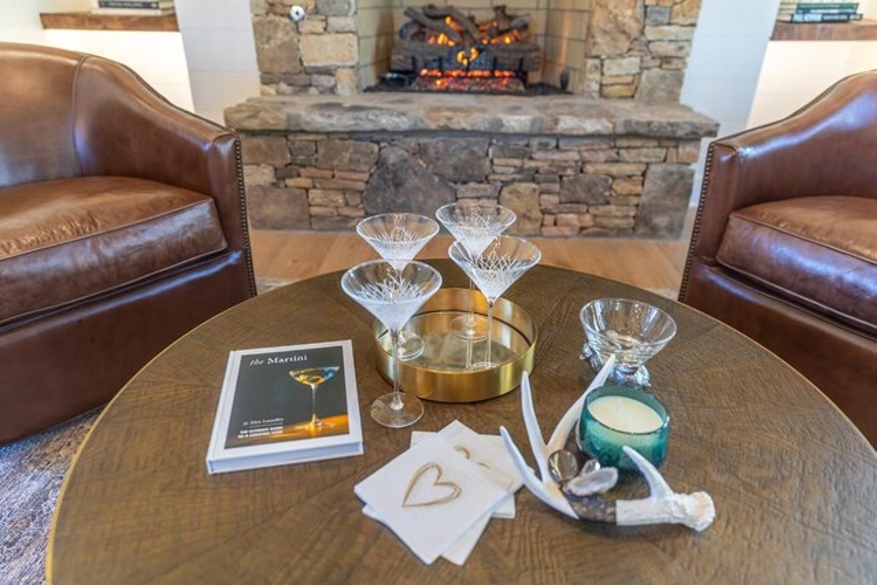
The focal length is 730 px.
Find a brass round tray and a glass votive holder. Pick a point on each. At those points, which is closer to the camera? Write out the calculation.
Brass round tray: pixel (459, 351), depth ≈ 106.4 cm
Glass votive holder: pixel (624, 426), depth ≈ 82.2 cm
Compare the depths: 82.2 < 106.4
Answer: glass votive holder
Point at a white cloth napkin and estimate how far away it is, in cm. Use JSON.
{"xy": [430, 499], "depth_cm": 77.1}
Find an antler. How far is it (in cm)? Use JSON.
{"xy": [595, 504], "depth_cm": 75.4}
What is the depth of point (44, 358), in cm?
128.1
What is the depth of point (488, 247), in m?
1.12
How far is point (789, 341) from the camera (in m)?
1.38
